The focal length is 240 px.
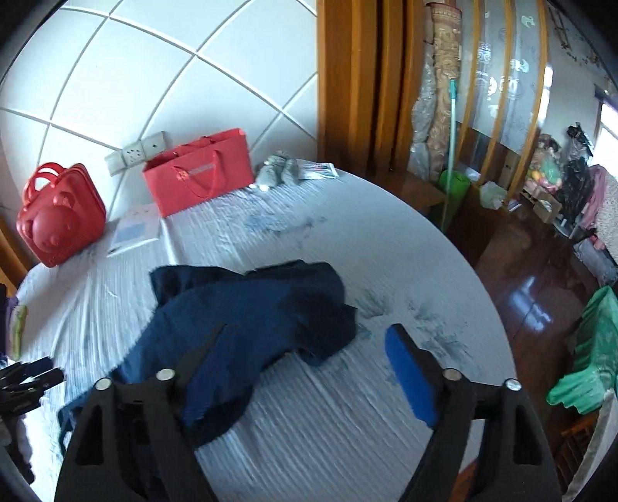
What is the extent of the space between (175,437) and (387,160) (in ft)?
3.809

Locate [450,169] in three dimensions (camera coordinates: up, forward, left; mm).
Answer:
(495, 1031, -770)

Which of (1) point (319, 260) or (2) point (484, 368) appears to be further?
(1) point (319, 260)

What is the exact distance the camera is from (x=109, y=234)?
1.718ft

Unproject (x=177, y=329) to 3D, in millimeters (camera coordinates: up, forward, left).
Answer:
(-80, 246, 155)

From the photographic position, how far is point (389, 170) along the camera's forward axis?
3.547ft

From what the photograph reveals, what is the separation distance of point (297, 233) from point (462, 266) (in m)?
0.353

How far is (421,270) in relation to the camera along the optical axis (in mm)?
412

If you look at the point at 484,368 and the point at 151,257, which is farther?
the point at 151,257

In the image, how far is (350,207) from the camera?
548mm

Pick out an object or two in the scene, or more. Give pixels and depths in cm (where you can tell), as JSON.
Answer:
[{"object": "red case", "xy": [58, 220]}, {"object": "bed", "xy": [347, 239], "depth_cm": 47.0}, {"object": "dark blue garment", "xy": [247, 320]}]

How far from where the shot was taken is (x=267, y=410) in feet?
0.856

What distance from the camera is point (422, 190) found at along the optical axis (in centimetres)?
100.2

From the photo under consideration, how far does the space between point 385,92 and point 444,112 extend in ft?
1.312

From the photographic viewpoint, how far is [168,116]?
610mm

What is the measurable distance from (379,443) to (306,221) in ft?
1.442

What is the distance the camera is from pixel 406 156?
3.385ft

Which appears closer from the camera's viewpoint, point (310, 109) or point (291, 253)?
point (291, 253)
